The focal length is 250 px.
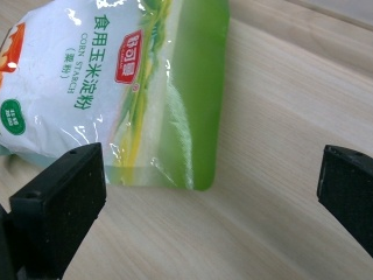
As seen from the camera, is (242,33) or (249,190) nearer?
(249,190)

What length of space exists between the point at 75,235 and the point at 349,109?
6.57 inches

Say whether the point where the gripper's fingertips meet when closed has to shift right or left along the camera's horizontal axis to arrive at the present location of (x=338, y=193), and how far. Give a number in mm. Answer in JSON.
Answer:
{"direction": "right", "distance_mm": 41}

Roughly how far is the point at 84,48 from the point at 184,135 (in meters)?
0.104

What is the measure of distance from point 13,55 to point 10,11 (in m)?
0.171

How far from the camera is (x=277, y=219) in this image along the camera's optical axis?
0.153 metres

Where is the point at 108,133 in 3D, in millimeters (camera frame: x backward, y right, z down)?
(-148, -46, -4)

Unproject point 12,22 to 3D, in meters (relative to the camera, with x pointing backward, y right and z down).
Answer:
(-0.293, -0.202, -0.136)

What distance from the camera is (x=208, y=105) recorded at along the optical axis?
138 millimetres

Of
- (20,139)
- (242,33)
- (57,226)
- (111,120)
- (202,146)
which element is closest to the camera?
(57,226)

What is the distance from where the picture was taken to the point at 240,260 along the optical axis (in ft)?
0.503

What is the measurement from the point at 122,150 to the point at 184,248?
0.077 m

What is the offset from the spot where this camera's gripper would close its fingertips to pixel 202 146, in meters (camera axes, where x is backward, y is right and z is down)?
(-0.015, -0.002, -0.005)

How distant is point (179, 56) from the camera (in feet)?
0.475

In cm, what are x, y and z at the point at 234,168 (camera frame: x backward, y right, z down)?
(-16.9, 3.2, 1.9)

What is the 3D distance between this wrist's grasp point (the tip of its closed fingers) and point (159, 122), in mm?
37

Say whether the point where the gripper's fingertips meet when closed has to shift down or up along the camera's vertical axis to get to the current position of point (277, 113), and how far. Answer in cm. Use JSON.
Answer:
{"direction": "up", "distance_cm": 2.6}

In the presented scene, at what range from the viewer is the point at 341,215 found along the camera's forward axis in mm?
84

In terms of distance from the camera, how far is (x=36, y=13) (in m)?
0.188

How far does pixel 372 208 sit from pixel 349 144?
0.317ft

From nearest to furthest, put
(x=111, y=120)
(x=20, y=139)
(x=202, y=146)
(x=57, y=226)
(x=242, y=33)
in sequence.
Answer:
(x=57, y=226) < (x=202, y=146) < (x=111, y=120) < (x=20, y=139) < (x=242, y=33)

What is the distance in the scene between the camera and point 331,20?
17.9cm

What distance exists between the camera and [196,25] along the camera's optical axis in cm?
15.5

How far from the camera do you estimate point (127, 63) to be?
0.161 m

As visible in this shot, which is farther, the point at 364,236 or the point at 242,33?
the point at 242,33

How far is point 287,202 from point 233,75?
97 mm

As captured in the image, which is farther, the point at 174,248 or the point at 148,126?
the point at 174,248
